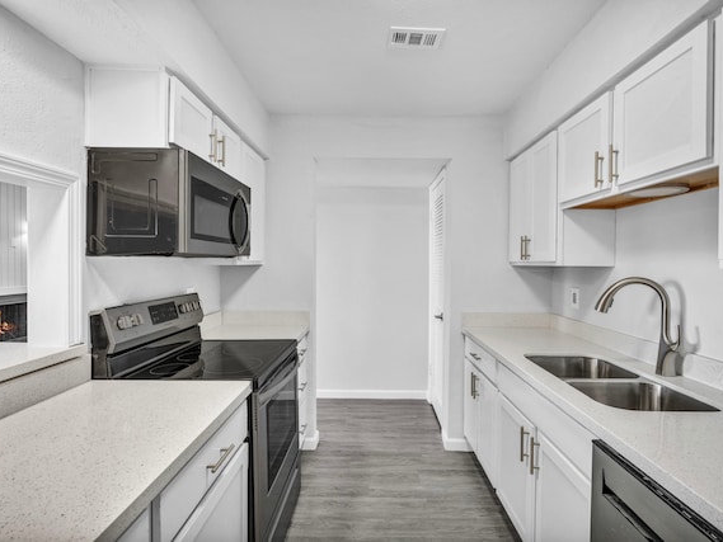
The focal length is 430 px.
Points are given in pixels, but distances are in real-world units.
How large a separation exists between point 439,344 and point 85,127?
2.88 metres

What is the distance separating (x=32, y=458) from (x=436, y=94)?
8.31 feet

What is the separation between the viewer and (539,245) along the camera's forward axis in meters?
2.47

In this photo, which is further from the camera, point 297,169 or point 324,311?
point 324,311

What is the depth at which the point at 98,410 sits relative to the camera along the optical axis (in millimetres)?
1245

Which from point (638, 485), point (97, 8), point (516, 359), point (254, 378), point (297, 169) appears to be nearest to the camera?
point (638, 485)

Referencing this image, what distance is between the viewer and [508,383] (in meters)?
2.03

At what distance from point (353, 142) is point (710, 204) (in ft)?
6.90

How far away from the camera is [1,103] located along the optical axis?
1270 millimetres

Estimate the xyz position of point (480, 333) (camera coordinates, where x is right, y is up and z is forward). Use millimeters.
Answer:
(782, -406, 2768)

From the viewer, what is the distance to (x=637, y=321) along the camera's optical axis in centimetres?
197

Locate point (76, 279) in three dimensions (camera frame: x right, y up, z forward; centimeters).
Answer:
(-103, -3, 157)

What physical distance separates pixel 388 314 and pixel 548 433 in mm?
2685

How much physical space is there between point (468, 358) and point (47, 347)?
7.58 feet

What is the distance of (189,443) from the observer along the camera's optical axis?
1.02 m

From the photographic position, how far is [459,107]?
282 centimetres

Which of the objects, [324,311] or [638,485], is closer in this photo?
[638,485]

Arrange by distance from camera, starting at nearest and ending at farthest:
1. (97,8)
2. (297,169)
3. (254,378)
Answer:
(97,8), (254,378), (297,169)

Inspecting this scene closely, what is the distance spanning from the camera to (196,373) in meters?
1.66

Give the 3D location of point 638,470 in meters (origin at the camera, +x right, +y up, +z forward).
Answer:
(0.66, -0.48, 1.00)

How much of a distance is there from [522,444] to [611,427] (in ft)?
2.51

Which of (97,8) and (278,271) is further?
(278,271)

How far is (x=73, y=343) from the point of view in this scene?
61.0 inches
